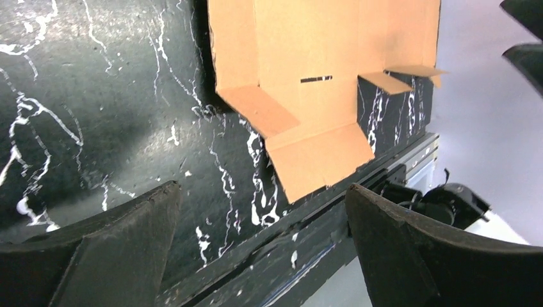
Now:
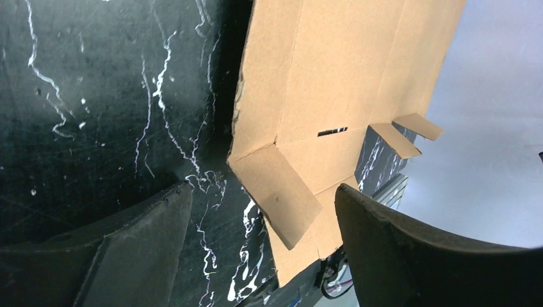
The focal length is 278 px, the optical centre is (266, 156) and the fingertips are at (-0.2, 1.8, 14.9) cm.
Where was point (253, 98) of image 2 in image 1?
[225, 45]
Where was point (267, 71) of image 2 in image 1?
[232, 26]
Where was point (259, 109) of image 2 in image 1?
[234, 54]
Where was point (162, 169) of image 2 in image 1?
[174, 100]
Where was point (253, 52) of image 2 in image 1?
[215, 12]
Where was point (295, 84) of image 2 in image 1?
[264, 38]
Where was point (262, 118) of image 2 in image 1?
[239, 62]
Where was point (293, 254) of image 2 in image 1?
[300, 180]
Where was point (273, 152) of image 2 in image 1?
[256, 90]
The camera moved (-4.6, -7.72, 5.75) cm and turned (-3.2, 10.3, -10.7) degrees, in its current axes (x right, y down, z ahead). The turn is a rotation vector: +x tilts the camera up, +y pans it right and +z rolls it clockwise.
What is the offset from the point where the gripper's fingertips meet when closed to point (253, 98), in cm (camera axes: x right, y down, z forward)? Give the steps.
In image 1: (225, 45)
Lens distortion: small
With the camera's turn undone = (225, 45) rotated by (3.2, -10.3, 10.7) degrees = (195, 11)
Shift in y = 11 − 98 = -87 px
Pixels from centre = 11 − 156 = -145 px
Depth = (focal length × move down − pixels from centre × move ahead) / shift = (278 × (-7.72) − (-145) × 5.75) / (-87) = (-2146.16 − (-833.75)) / (-87) = -1312.41 / (-87) = 15.1 cm
Right of the camera = (x − centre x) × depth / focal length = (253 − 266) × 15.1 / 278 = -0.7 cm
Down from the camera = (y − centre y) × depth / focal length = (98 − 156) × 15.1 / 278 = -3.2 cm
From the fingertips = (right, down, depth) − fingertips = (-0.7, -3.2, 15.1) − (-0.2, 1.8, 14.9) = (-0.5, -5.0, 0.2) cm
If I closed now, would that point be between the fingertips? no
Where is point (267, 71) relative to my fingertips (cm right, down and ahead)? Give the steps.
In image 1: (232, 26)
Lens distortion: small
With the camera's turn undone = (232, 26) rotated by (3.2, -10.3, 10.7) degrees = (206, -7)
Shift in y = -7 − 71 = -78 px
Pixels from centre = -7 − 156 = -163 px
Depth = (focal length × move down − pixels from centre × move ahead) / shift = (278 × (-7.72) − (-163) × 5.75) / (-78) = (-2146.16 − (-937.25)) / (-78) = -1208.91 / (-78) = 15.5 cm
Right of the camera = (x − centre x) × depth / focal length = (267 − 266) × 15.5 / 278 = 0.1 cm
Down from the camera = (y − centre y) × depth / focal length = (71 − 156) × 15.5 / 278 = -4.7 cm
From the fingertips = (right, down, depth) − fingertips = (0.1, -4.7, 15.5) − (-0.2, 1.8, 14.9) = (0.3, -6.5, 0.6) cm
If I closed now, would that point be between the fingertips? no
